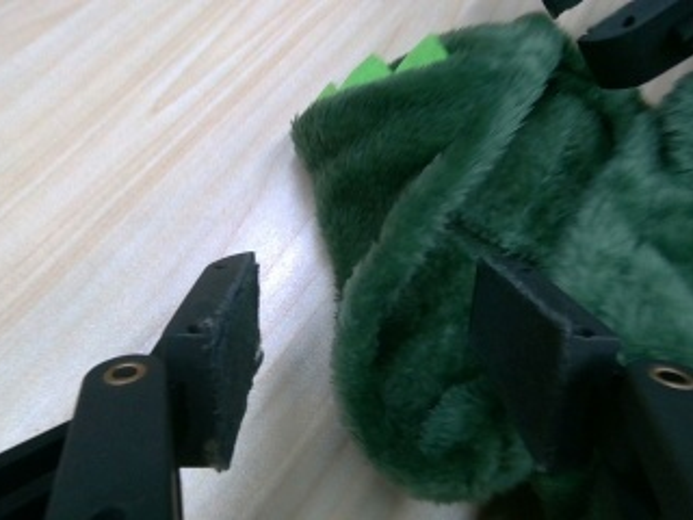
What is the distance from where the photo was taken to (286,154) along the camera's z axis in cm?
16.1

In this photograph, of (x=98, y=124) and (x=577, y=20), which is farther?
(x=577, y=20)

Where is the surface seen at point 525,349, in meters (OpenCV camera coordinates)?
(0.030, 0.015, 0.080)

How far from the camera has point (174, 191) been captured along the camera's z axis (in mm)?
152

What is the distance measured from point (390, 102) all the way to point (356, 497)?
0.335 ft

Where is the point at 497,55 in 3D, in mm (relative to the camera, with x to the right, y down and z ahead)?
(36, -50, 116)

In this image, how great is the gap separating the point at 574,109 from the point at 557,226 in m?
0.040

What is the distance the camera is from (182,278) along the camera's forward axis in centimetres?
14.0

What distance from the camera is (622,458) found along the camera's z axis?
0.212 ft

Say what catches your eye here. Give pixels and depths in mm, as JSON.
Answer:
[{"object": "cloth", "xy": [408, 358], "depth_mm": 121}]

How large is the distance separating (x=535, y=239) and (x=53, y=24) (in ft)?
0.640

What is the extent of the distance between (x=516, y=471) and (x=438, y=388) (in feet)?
0.080

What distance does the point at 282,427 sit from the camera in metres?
0.125

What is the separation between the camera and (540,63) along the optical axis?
11.4 centimetres

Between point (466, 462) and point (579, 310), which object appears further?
point (466, 462)

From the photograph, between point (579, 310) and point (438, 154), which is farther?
point (438, 154)

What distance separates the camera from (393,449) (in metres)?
0.109

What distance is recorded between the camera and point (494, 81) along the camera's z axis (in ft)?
0.369
